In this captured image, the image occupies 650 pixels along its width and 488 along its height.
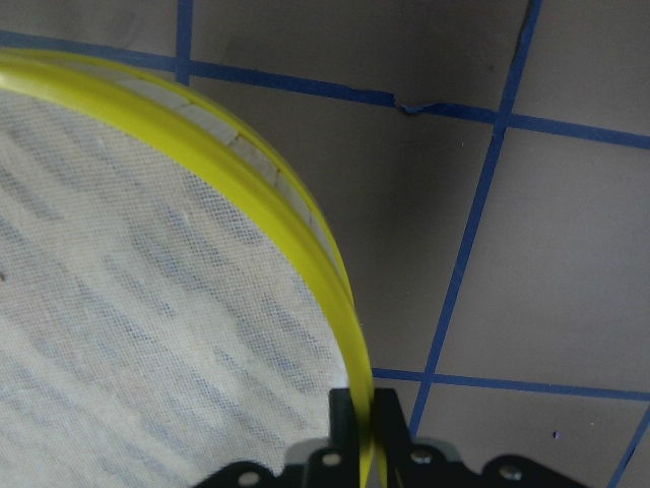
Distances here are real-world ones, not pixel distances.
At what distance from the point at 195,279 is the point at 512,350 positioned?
35.0 centimetres

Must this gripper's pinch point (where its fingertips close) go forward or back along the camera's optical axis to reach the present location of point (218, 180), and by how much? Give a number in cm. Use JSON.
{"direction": "back", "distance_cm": 4.3}

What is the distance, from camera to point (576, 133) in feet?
1.184

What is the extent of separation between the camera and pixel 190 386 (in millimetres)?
184

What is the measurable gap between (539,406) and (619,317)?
0.372ft

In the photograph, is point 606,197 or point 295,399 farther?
point 606,197

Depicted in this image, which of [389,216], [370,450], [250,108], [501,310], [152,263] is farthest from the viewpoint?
[501,310]

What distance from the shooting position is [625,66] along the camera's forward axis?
0.345m

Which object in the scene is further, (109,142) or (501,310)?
(501,310)

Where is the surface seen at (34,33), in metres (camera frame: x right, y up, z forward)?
(-0.199, 0.139, 0.312)

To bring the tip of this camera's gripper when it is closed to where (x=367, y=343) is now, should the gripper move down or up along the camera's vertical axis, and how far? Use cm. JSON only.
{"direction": "down", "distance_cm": 3.1}

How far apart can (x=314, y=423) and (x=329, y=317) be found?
6.4cm

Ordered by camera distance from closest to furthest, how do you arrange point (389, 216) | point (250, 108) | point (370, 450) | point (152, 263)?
point (370, 450)
point (152, 263)
point (250, 108)
point (389, 216)

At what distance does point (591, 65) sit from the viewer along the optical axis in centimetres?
34.3

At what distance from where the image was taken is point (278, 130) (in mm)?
347

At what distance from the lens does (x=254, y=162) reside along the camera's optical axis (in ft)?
0.420

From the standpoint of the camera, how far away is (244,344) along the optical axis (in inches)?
7.02

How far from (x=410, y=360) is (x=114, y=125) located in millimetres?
368

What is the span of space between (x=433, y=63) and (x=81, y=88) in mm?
277

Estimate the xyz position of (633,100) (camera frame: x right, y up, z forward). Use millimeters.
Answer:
(229, 107, 354)

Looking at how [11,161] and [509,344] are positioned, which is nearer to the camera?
[11,161]

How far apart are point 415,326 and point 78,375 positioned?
292mm

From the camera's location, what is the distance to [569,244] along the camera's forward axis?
0.396 meters

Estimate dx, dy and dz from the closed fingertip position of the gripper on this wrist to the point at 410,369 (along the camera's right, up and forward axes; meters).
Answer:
(0.063, -0.059, 0.275)

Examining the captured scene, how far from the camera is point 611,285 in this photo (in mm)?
413

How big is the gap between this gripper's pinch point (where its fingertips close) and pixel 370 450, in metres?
0.014

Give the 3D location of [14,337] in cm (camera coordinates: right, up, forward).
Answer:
(-11.9, -3.6, 17.6)
